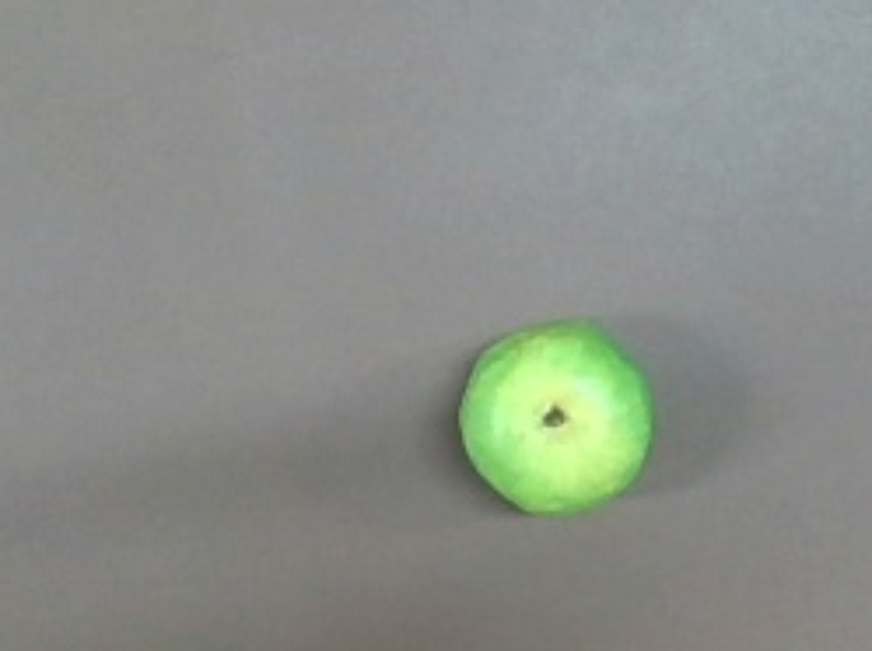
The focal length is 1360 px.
1. Looking at the picture, what's the actual width of the apple? [cm] Tell me briefly.
The real-world width of the apple is close to 7.4 centimeters.
